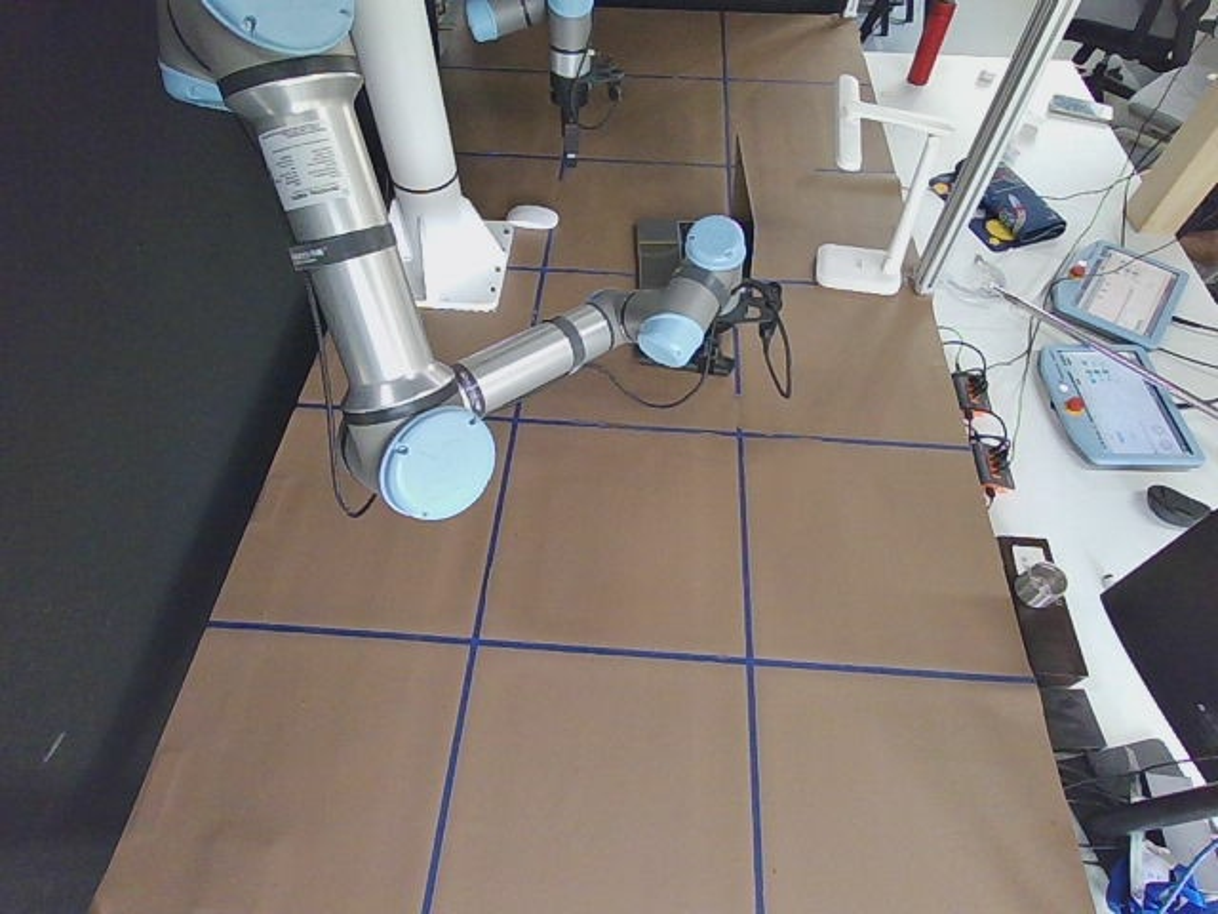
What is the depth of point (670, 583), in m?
1.078
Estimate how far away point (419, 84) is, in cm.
112.4
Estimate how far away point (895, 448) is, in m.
1.220
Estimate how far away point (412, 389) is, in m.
0.661
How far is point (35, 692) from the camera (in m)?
0.837
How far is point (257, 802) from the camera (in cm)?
90.7
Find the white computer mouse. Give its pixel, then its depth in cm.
(528, 216), 155.3 cm
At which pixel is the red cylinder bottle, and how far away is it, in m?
(935, 31), 2.012 m
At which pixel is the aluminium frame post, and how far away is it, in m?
(1041, 31), 1.023 m
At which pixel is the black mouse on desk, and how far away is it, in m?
(1175, 507), 1.249 m
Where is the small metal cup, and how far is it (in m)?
(1041, 583), 1.086 m
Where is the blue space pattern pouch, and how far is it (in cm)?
(1009, 214), 172.0 cm
